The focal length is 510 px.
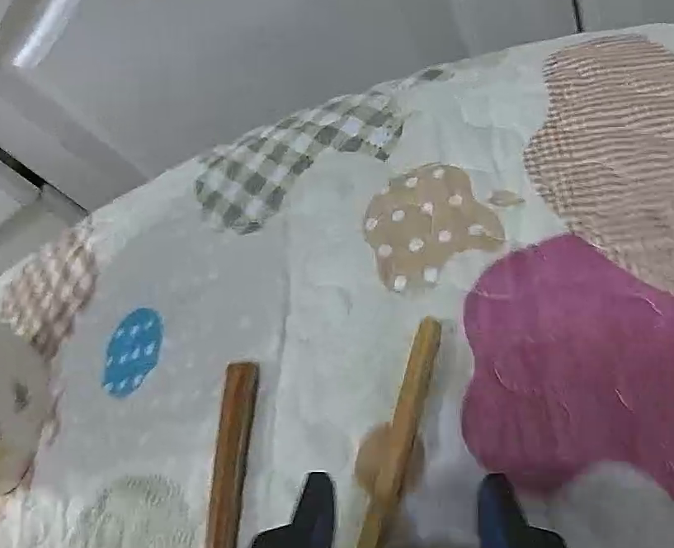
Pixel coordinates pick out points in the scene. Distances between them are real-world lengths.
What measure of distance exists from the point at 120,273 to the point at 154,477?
0.111 m

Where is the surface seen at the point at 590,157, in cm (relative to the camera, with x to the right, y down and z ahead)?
(8.2, -4.2, 15.1)

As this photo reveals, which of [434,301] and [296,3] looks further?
[296,3]

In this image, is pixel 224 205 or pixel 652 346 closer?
pixel 652 346

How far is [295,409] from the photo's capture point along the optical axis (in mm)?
158

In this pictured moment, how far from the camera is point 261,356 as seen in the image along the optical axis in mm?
175

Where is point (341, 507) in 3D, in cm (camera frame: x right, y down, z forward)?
(0.0, 6.6, 13.4)

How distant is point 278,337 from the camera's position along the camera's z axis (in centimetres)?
17.5

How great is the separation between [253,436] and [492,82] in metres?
0.159

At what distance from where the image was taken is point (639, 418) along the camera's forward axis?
0.108 m

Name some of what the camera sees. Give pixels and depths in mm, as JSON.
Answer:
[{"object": "brown wooden handle", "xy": [234, 459], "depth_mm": 157}, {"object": "pale chopstick", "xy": [390, 475], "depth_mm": 132}]

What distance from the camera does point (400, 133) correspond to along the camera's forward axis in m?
0.193

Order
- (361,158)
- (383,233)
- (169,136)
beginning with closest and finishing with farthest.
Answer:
(383,233), (361,158), (169,136)

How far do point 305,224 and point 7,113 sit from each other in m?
0.311

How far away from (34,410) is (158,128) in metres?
0.228

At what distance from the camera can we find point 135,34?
291 millimetres

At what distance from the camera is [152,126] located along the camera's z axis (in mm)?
364

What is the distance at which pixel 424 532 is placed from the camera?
0.394ft
